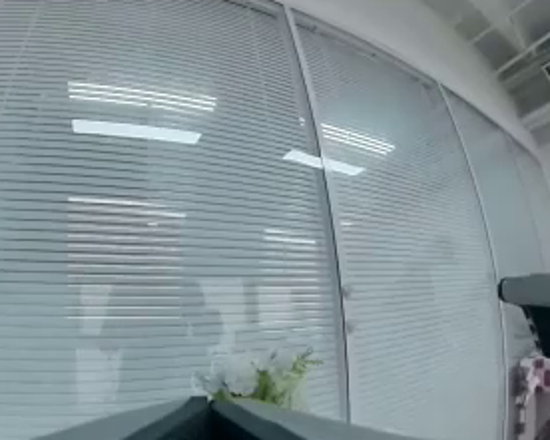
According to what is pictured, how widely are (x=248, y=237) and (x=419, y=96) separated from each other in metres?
1.383

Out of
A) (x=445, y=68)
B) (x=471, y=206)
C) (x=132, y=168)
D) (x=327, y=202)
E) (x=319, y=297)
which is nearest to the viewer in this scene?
(x=132, y=168)

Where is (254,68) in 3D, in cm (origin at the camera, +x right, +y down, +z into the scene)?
(-5.7, -52.2, 100.3)

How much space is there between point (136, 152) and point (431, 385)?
1.210 meters

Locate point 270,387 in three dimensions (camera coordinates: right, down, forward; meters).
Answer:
(0.000, 0.218, 0.362)

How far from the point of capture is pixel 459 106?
1.902m

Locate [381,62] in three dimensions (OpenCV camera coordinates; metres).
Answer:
(0.561, -0.803, 1.495)

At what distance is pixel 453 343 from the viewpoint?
109.5cm

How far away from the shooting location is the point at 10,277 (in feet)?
1.464

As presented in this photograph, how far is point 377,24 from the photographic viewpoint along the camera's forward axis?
5.489ft

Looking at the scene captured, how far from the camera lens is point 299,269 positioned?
818mm

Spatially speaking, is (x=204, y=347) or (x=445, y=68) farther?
(x=445, y=68)

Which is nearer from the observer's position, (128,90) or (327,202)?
(128,90)

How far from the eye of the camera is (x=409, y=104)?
58.19 inches

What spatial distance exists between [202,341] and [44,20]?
1025mm

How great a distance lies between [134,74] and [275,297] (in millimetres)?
727

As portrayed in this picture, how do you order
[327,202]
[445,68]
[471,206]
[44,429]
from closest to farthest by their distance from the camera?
[44,429] < [327,202] < [471,206] < [445,68]

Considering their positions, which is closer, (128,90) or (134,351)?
(134,351)

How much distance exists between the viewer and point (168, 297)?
0.613 meters

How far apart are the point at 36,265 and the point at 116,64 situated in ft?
1.962

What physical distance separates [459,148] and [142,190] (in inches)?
67.07

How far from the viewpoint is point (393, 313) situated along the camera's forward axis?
948 mm

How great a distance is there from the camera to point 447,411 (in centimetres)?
98.3
